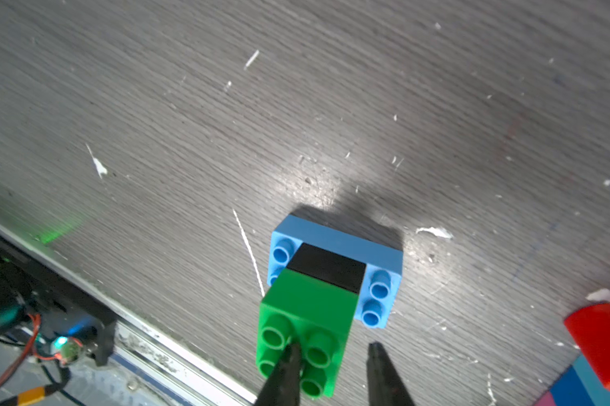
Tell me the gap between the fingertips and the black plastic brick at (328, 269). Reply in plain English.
From the fingertips, the distance to the black plastic brick at (328, 269) comes to 0.030 metres.

